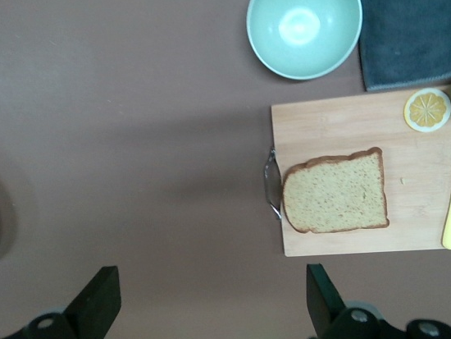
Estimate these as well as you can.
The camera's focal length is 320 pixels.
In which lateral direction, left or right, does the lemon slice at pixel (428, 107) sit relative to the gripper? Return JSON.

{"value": "right"}

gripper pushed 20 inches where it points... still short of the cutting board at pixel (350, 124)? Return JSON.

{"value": false}

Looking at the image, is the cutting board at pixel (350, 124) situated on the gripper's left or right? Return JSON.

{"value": "right"}

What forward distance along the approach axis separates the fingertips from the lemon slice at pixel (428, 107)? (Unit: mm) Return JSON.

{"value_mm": 261}

